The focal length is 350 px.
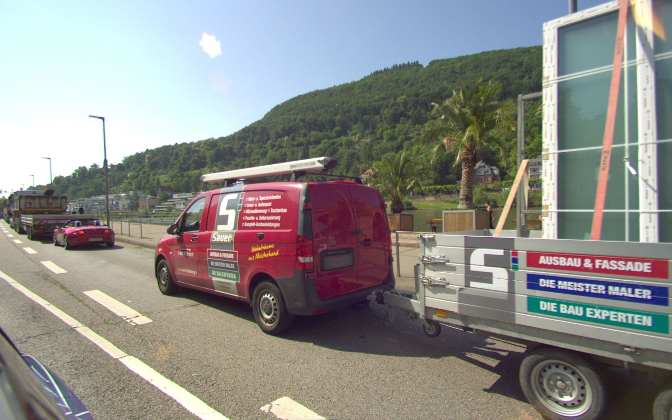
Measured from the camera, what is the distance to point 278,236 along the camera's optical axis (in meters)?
4.06

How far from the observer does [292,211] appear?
4.04 m

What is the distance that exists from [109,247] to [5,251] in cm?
351

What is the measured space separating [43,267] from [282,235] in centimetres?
943

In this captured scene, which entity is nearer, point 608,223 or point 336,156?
point 608,223

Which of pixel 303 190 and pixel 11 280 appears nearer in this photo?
pixel 303 190

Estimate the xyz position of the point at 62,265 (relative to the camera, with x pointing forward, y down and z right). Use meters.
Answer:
(10.10, 1.58, -7.76)

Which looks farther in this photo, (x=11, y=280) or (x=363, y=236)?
(x=11, y=280)

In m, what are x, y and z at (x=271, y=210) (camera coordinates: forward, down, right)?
(4.31, 0.03, -0.73)

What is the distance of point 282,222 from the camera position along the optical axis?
4.11 metres

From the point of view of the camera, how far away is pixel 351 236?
3949mm

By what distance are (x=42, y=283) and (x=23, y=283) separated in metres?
0.46

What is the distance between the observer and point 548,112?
3383mm

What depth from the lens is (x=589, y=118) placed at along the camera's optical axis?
297cm

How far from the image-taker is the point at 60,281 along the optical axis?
756 cm

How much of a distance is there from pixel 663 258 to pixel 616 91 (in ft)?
5.39

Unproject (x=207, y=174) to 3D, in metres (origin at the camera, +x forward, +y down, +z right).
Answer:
(5.94, -0.57, -2.09)

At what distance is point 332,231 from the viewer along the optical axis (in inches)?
148

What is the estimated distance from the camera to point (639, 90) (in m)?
2.84

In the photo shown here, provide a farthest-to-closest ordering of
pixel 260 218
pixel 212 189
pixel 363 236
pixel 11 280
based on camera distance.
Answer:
pixel 11 280 > pixel 212 189 > pixel 260 218 > pixel 363 236

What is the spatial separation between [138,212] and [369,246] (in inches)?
1334

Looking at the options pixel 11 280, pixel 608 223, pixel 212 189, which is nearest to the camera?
pixel 608 223

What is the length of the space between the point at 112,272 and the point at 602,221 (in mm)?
9786
